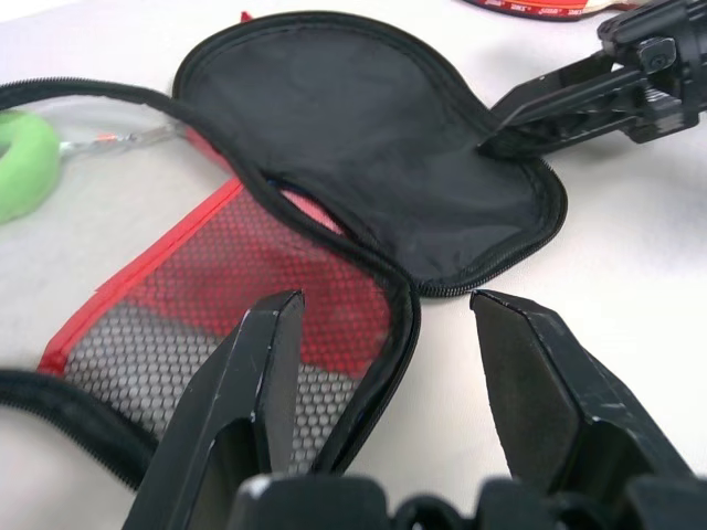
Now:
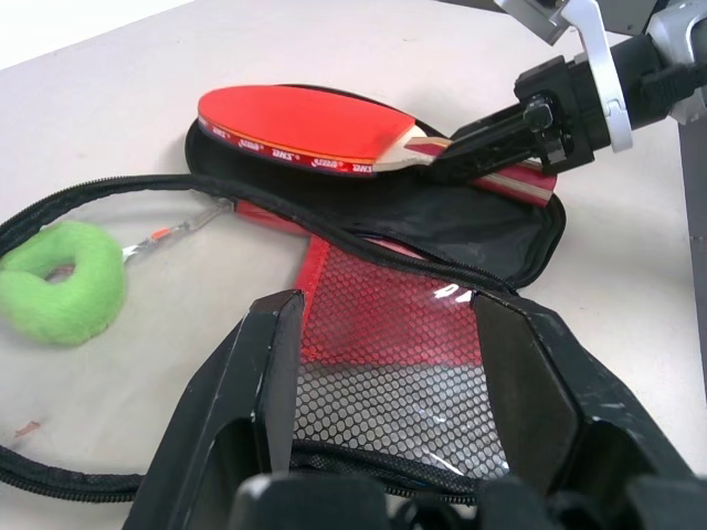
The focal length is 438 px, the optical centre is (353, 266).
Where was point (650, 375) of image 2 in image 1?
hidden
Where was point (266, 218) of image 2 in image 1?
[206, 147]
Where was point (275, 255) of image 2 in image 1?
[200, 188]
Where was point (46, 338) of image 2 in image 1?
out of view
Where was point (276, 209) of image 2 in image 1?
[214, 140]
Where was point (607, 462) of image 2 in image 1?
on the gripper
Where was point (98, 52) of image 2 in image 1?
out of view
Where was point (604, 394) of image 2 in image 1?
on the gripper
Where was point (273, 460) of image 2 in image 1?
on the gripper
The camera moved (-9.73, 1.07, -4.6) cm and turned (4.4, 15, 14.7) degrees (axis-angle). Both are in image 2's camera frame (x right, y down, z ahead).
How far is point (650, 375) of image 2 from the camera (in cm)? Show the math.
In image 1: hidden, so can't triangulate
Estimated depth ≈ 21.2 cm
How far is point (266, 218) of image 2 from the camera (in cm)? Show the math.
In image 1: (206, 147)
Lens distortion: small
Without the rotation = (206, 147) rotated by (-4.4, -15, -14.7) degrees = (41, 230)
Shift in x = 41 − 266 = -225 px
Pixels from centre = 41 − 353 = -312 px
Depth = (focal length × move right − pixels from centre × move ahead) / shift = (438 × (-9.73) − (-312) × (-4.6)) / (-225) = (-4261.74 − 1435.2) / (-225) = -5696.94 / (-225) = 25.3 cm
